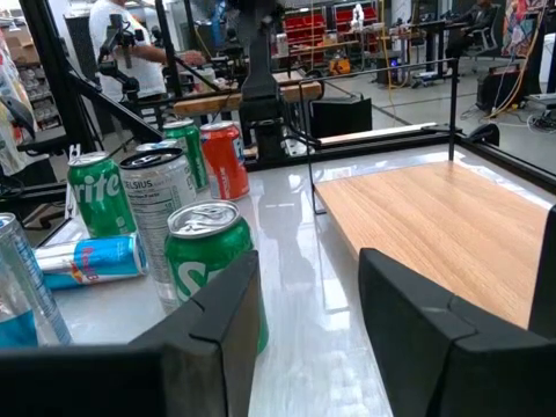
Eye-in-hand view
Along the optical axis, what's the offset from the point at (451, 187) to the point at (77, 121)?
1) 47 cm
2) 28 cm
3) 17 cm
Answer: 2) 28 cm
Camera-to-point at (196, 167) range?
1) 105 cm
2) 66 cm
Answer: 2) 66 cm
please estimate depth for the point at (242, 204)
1) 12 cm
2) 27 cm
3) 6 cm
4) 59 cm
Answer: 4) 59 cm
